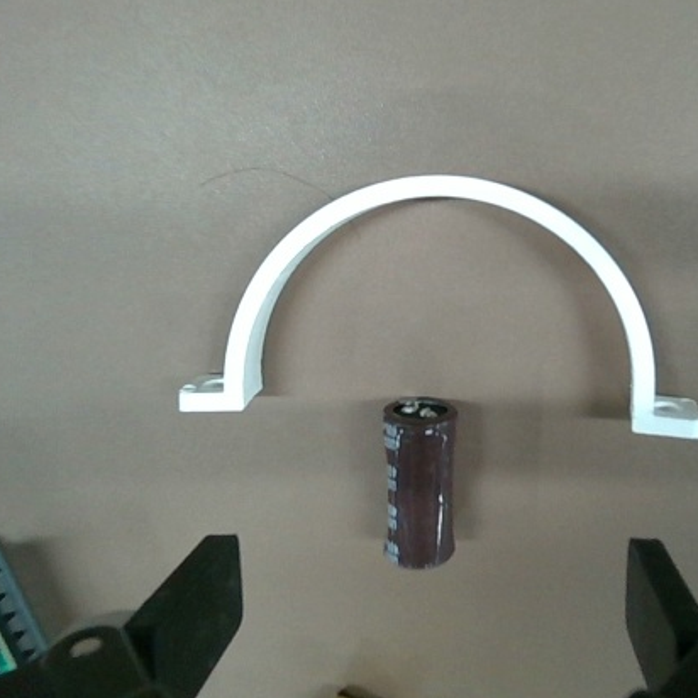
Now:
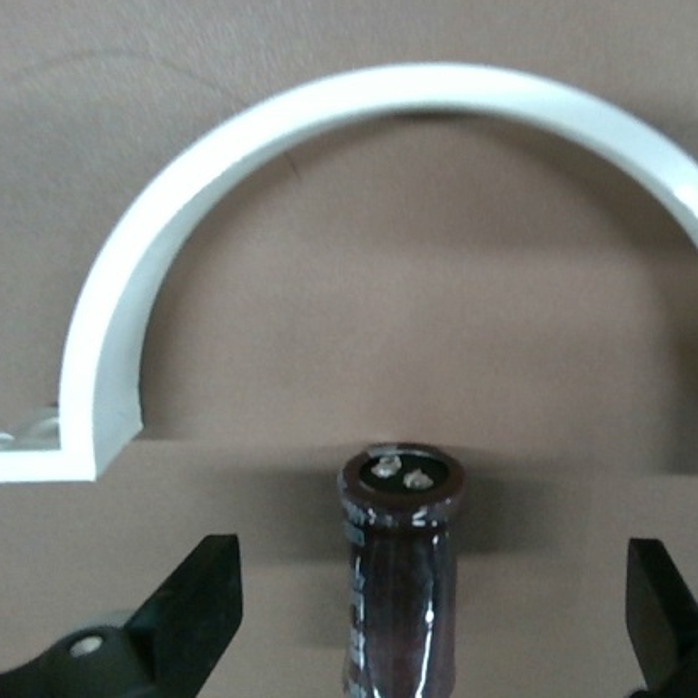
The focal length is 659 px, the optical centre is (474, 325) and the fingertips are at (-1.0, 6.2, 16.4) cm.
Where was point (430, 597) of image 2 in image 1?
[438, 485]
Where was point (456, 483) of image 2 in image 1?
[452, 415]
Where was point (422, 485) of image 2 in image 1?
[431, 416]
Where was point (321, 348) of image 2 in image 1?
[370, 337]
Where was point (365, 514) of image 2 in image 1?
[396, 430]
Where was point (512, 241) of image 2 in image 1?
[484, 271]
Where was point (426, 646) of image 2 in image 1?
[435, 517]
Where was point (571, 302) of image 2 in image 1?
[521, 308]
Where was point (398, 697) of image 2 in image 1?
[418, 548]
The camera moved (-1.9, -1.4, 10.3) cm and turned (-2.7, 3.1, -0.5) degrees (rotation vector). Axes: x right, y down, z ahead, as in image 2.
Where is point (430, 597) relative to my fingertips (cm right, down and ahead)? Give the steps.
In image 1: (438, 485)
Lens distortion: small
Without the rotation = (438, 485) rotated by (2.7, -3.1, 0.5) degrees = (401, 453)
Parallax in y = 453 - 597 = -144 px
Pixels from centre = 453 - 325 = 128 px
Depth = (focal length * move down - pixels from centre * move ahead) / parallax = (659 * (-1.4) - 128 * 10.3) / (-144) = (-922.6 - 1318.4) / (-144) = -2241 / (-144) = 15.6 cm
Right of the camera = (x - centre x) * depth / focal length = (430 - 474) * 15.6 / 659 = -1.0 cm
Down from the camera = (y - centre y) * depth / focal length = (597 - 325) * 15.6 / 659 = 6.4 cm
From the fingertips = (right, down, depth) - fingertips = (-1.0, 6.4, 15.6) - (-1.0, 6.2, 16.4) = (0.0, 0.2, -0.8) cm
Between the fingers? yes
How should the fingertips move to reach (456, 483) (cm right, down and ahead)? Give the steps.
In image 1: (452, 415)
Lens distortion: small
Without the rotation = (452, 415) rotated by (2.7, -3.1, 0.5) degrees = (416, 383)
Parallax in y = 383 - 483 = -100 px
Pixels from centre = 383 - 325 = 58 px
Depth = (focal length * move down - pixels from centre * move ahead) / parallax = (659 * (-1.4) - 58 * 10.3) / (-100) = (-922.6 - 597.4) / (-100) = -1520 / (-100) = 15.2 cm
Right of the camera = (x - centre x) * depth / focal length = (456 - 474) * 15.2 / 659 = -0.4 cm
Down from the camera = (y - centre y) * depth / focal length = (483 - 325) * 15.2 / 659 = 3.6 cm
From the fingertips = (right, down, depth) - fingertips = (-0.4, 3.6, 15.2) - (-1.0, 6.2, 16.4) = (0.6, -2.6, -1.2) cm
Between the fingers? no
